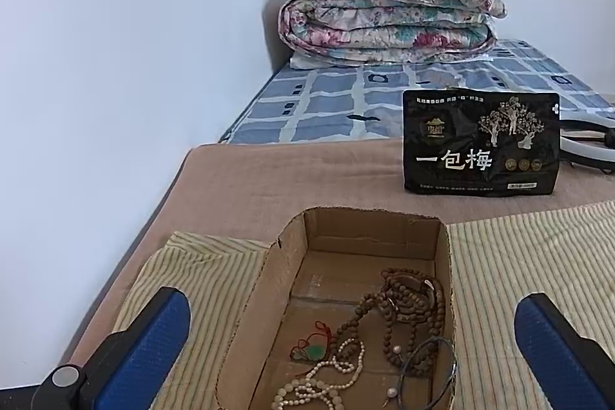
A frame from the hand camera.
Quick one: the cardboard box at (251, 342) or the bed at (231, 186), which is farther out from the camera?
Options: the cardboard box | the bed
the bed
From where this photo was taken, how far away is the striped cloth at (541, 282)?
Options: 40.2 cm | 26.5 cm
40.2 cm
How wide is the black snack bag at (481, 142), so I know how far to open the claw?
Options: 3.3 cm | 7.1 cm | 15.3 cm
15.3 cm
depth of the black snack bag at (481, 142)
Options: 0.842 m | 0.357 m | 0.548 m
0.548 m
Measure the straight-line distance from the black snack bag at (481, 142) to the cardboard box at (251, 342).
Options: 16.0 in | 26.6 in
16.0 in
